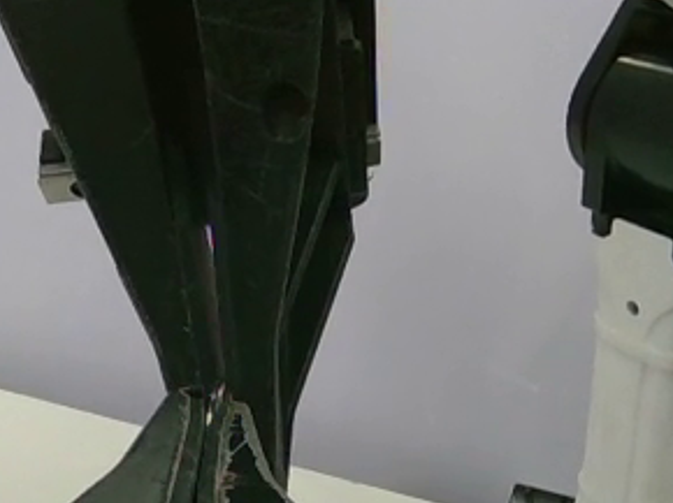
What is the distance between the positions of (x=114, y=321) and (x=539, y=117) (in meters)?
0.412

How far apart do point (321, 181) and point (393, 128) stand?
0.573 meters

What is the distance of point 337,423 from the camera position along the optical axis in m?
0.815

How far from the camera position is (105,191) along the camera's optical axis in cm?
15.7

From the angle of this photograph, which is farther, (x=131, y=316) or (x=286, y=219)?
(x=131, y=316)

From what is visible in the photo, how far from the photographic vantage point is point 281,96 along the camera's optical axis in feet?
0.499

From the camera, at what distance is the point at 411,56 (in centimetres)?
73.8

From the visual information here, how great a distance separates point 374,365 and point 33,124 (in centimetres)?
37.2

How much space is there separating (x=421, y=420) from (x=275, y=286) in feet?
2.214

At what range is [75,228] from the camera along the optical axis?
0.820 meters

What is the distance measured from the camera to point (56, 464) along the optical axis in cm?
71.7

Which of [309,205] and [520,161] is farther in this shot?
[520,161]

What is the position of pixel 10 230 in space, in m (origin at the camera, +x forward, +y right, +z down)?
(0.830, -0.305, -0.020)

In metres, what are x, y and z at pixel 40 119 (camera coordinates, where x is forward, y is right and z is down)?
(0.799, -0.263, -0.118)

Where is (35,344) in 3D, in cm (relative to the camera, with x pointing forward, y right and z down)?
(85.5, -29.0, 8.9)

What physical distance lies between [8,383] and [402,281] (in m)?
0.402

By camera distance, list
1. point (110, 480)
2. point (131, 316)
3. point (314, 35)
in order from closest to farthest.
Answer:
point (110, 480) < point (314, 35) < point (131, 316)

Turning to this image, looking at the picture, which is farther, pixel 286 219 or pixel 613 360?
pixel 613 360

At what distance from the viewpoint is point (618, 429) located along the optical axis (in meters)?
0.426

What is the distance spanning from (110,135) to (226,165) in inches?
0.81

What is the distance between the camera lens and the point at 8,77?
2.606 ft

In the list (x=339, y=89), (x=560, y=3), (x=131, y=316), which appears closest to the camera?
(x=339, y=89)

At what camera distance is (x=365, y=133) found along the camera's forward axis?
0.671 ft
